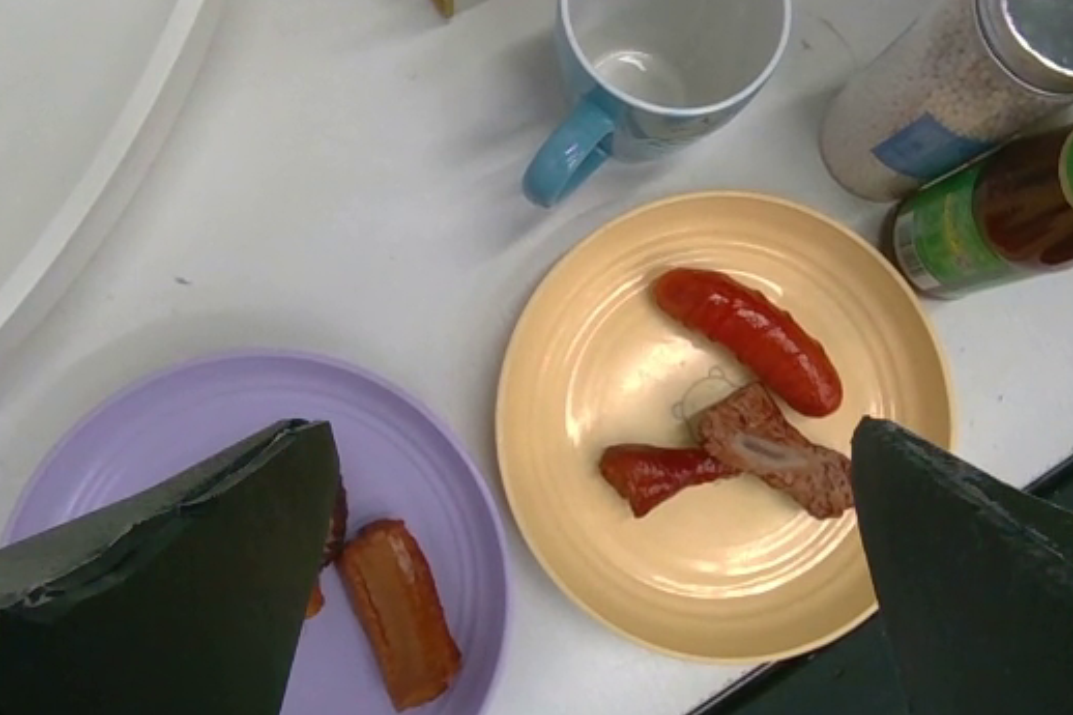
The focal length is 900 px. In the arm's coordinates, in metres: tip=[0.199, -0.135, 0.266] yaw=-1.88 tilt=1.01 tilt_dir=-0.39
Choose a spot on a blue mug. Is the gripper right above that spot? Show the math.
Blue mug: at (674, 11)
Spot straight below the gripper: (524, 443)
Error right in the image ≈ 0.058 m
Error up in the image ≈ 0.178 m
Image right, in the arm's axes = (cos(yaw), sin(yaw)) = (cos(-1.88), sin(-1.88)) = (-0.304, -0.953)
Image up, in the arm's axes = (-sin(yaw), cos(yaw)) = (0.953, -0.304)
Move = error right × image right + error up × image up = 0.058 × (-0.304, -0.953) + 0.178 × (0.953, -0.304) = (0.152, -0.109) m
Target = tip + move = (0.199, -0.135) + (0.152, -0.109) = (0.351, -0.244) m
Length of the move = √(0.152² + (-0.109)²) = 0.187 m
Lined up (within 0.02 m)? 0.187 ≥ 0.02, so no
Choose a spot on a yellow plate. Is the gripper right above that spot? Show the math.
Yellow plate: at (730, 581)
Spot straight below the gripper: (524, 443)
Error right in the image ≈ 0.090 m
Error up in the image ≈ -0.059 m
Image right, in the arm's axes = (cos(yaw), sin(yaw)) = (cos(-1.88), sin(-1.88)) = (-0.304, -0.953)
Image up, in the arm's axes = (-sin(yaw), cos(yaw)) = (0.953, -0.304)
Move = error right × image right + error up × image up = 0.090 × (-0.304, -0.953) + (-0.059) × (0.953, -0.304) = (-0.084, -0.068) m
Target = tip + move = (0.199, -0.135) + (-0.084, -0.068) = (0.115, -0.203) m
Length of the move = √((-0.084)² + (-0.068)²) = 0.108 m
Lined up (within 0.02 m)? 0.108 ≥ 0.02, so no
